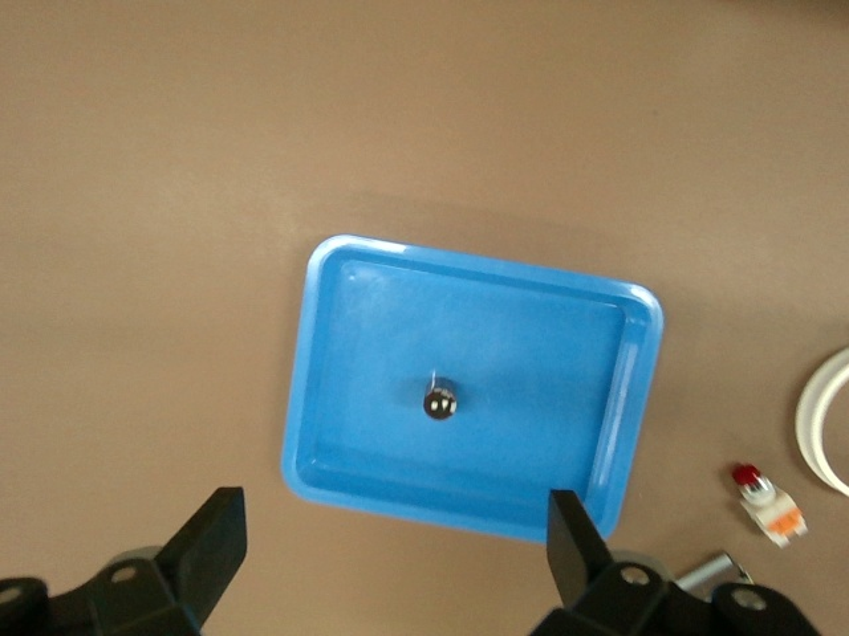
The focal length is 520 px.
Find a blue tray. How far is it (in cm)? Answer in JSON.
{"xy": [547, 351], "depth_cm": 50.9}
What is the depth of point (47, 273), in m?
0.515
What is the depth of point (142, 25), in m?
0.482
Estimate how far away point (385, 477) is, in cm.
53.0
